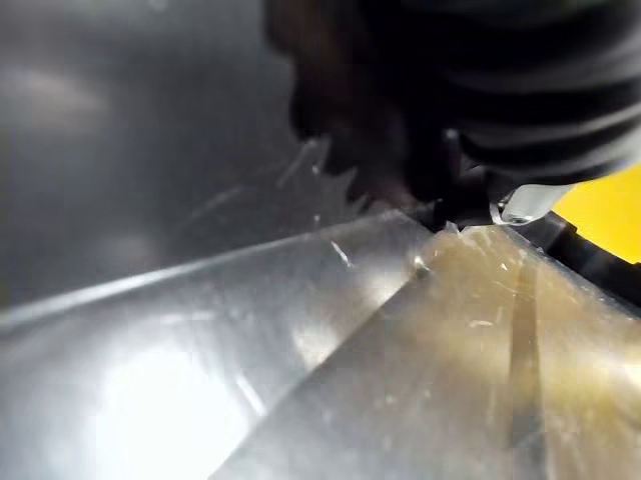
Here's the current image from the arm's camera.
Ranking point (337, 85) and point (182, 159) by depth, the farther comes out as point (337, 85).
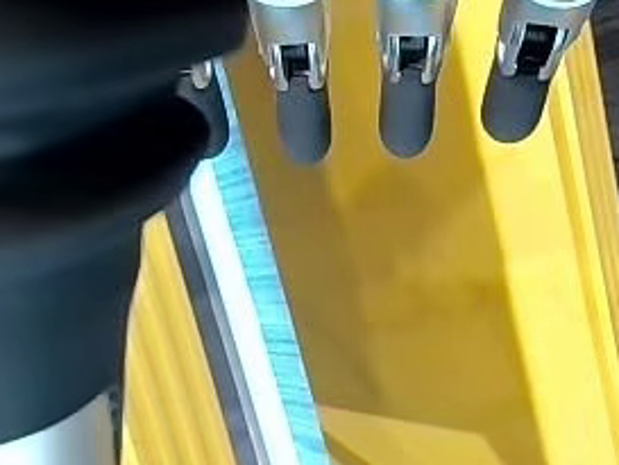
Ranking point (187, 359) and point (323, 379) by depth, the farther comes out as point (323, 379).
